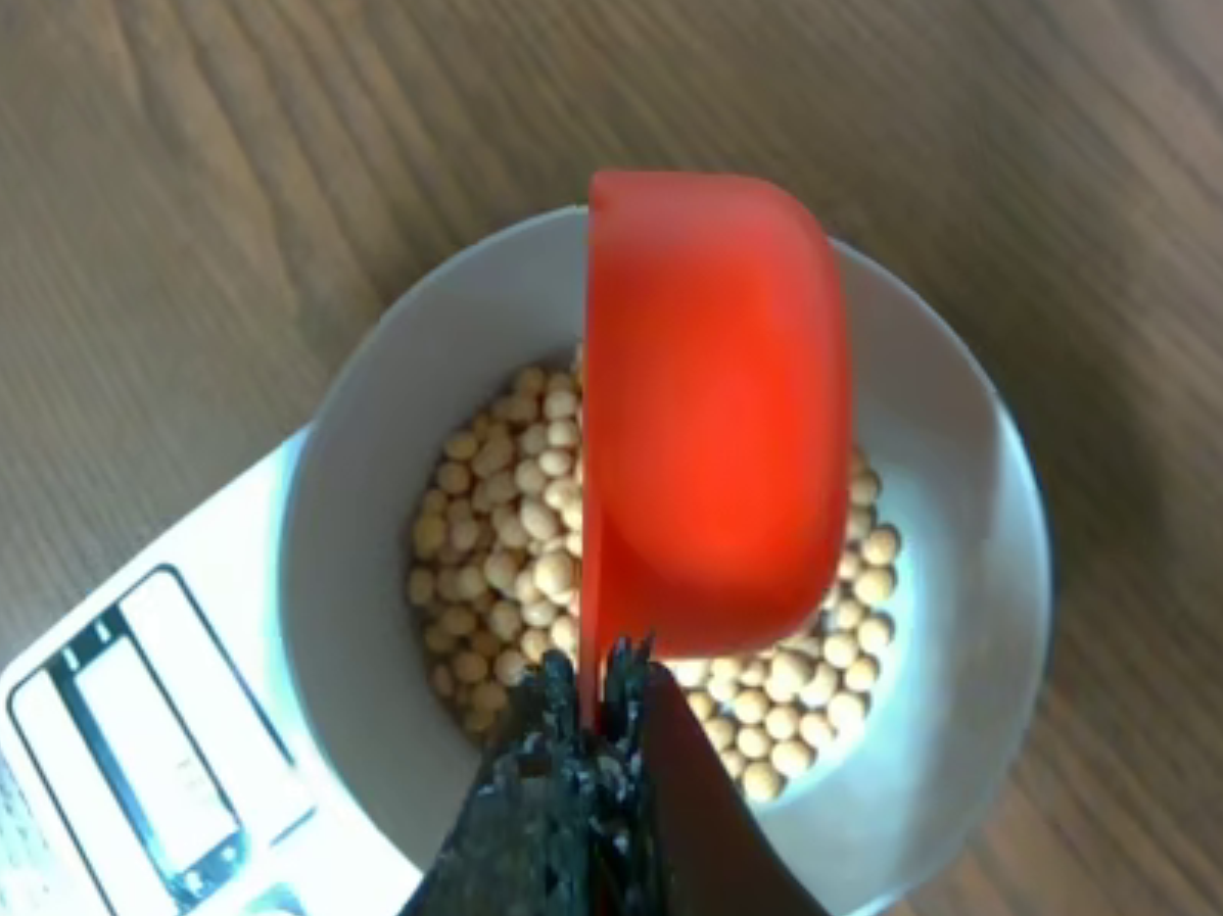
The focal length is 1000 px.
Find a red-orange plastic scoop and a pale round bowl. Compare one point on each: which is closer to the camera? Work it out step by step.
Red-orange plastic scoop: at (715, 332), depth ≈ 10.8 cm
Pale round bowl: at (872, 819), depth ≈ 15.8 cm
Depths: 10.8 < 15.8
Closer: red-orange plastic scoop
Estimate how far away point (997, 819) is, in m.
0.213
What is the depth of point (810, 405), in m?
0.108
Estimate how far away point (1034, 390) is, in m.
0.235
